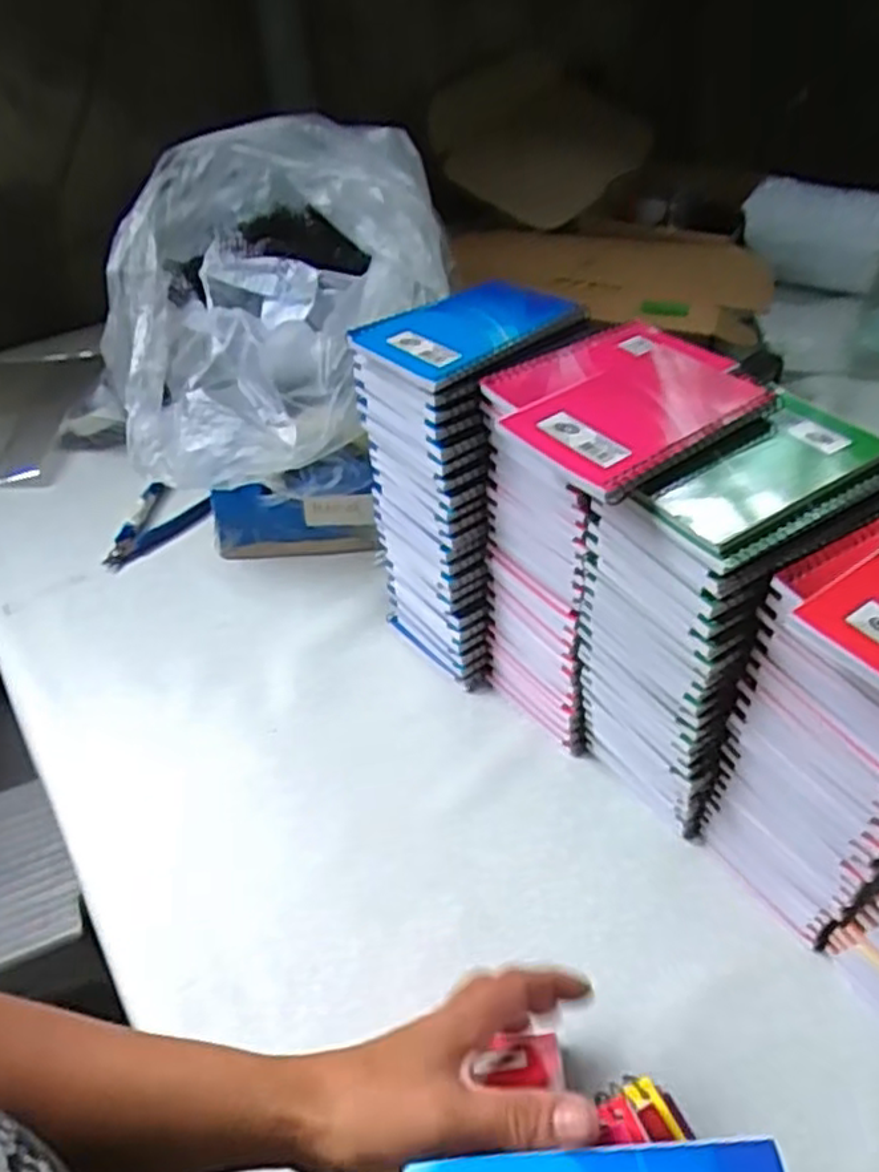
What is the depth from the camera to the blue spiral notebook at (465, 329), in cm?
51.6
